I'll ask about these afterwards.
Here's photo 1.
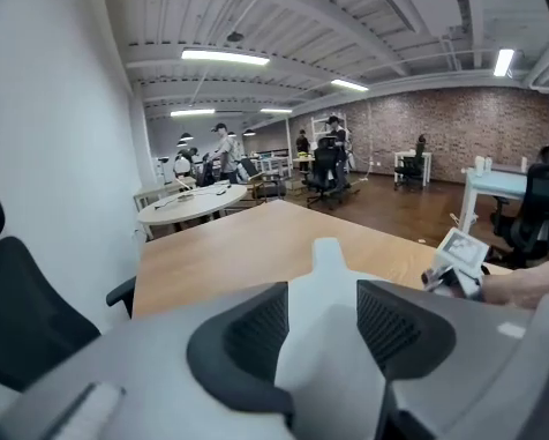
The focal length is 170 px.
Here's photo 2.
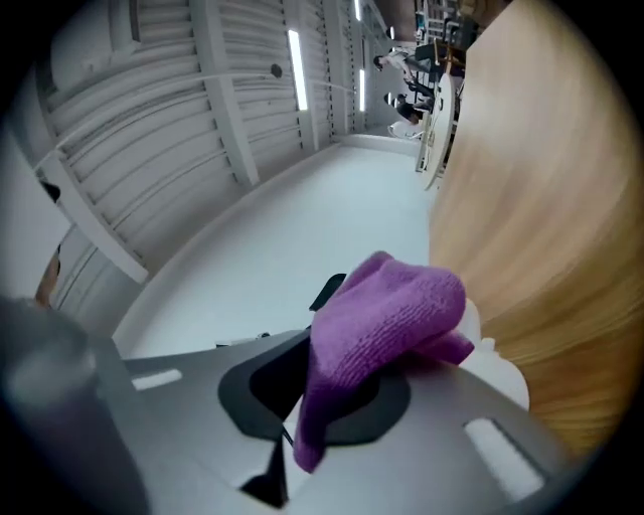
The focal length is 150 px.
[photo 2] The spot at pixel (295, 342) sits 6 cm from the camera.
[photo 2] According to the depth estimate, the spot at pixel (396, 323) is 5 cm from the camera.
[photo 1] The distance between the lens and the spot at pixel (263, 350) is 7 cm.
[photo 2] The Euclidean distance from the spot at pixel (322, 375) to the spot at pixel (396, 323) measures 4 cm.
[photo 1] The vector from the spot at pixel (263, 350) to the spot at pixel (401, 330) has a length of 6 cm.
